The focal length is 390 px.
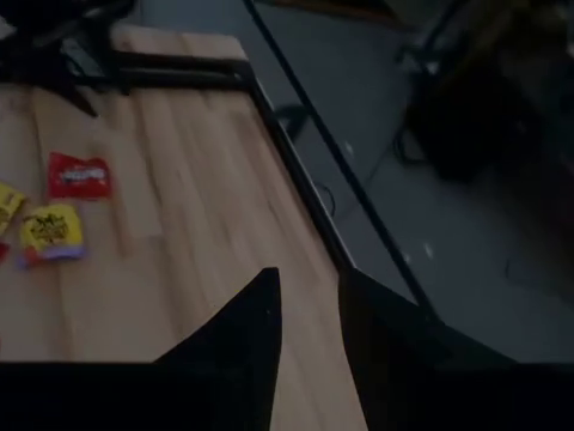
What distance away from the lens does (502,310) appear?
200.3 cm

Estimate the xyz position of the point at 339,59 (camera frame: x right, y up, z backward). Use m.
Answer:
(0.381, 1.148, -2.876)

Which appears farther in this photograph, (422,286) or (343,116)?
(343,116)

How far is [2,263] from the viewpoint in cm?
43.8

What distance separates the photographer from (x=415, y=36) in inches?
146.06

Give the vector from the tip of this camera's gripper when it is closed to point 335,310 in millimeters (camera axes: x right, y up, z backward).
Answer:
(65, -123, -474)

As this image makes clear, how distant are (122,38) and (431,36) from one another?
316.2 centimetres

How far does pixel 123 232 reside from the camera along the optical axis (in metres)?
0.52

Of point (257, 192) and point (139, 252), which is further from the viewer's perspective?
point (257, 192)

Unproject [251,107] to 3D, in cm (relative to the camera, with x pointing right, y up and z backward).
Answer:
(-7.1, 21.7, -77.9)

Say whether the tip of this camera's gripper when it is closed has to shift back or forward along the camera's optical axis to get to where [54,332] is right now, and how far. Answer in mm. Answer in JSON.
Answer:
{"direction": "forward", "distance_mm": 311}

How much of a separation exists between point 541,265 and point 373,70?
1762 mm

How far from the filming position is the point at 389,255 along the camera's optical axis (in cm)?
191.2

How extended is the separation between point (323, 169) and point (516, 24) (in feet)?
5.27

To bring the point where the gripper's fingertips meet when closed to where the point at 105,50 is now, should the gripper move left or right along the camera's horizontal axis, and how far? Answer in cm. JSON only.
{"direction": "left", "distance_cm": 18.9}

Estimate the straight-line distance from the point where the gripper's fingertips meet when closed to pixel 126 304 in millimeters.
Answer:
423

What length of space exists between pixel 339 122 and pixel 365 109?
0.31 meters

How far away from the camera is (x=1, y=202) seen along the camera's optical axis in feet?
1.52

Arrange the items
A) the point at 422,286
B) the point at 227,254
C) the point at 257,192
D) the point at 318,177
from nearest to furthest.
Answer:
the point at 227,254
the point at 257,192
the point at 422,286
the point at 318,177

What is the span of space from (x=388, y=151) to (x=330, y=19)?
148.6 cm

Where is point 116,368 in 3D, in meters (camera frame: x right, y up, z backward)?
(-0.015, -0.014, -0.035)

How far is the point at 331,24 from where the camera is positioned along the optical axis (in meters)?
3.17

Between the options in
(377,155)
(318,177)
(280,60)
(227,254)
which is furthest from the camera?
(280,60)

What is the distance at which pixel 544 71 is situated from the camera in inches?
96.12

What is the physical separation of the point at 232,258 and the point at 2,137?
36.3cm

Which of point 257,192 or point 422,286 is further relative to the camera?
point 422,286

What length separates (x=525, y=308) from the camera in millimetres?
2080
